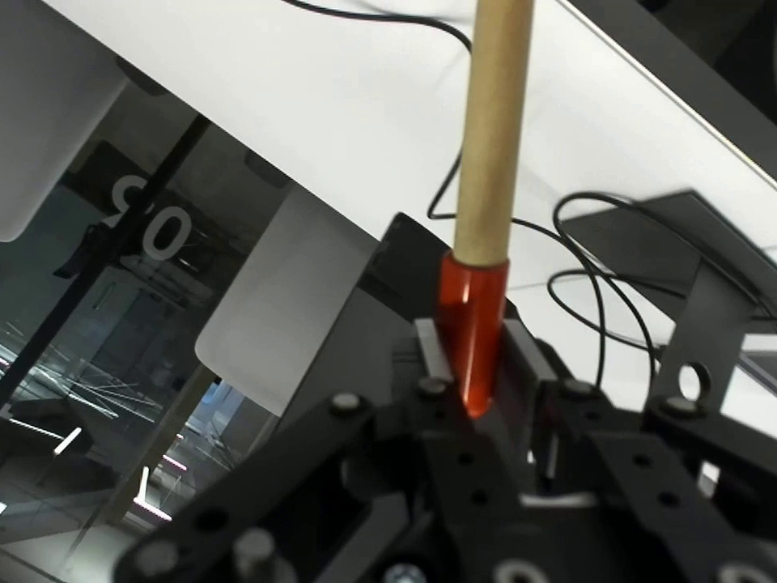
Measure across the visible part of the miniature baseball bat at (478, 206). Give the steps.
Actual size: about 1.4 cm
Endpoints: (457, 205), (512, 210)
Size in pixels = sqrt((512 - 457)^2 + (210 - 205)^2) = 55 px
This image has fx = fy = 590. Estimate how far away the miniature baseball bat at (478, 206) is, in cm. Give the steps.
Depth = focal length * actual size / size in pixels = 590 * 1.4 / 55 = 15.0 cm
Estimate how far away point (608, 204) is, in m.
0.61
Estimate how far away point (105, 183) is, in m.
4.62
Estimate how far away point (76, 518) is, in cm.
486.4
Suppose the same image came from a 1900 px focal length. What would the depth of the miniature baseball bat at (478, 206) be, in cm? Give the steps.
Depth = focal length * actual size / size in pixels = 1900 * 1.4 / 55 = 48.4 cm
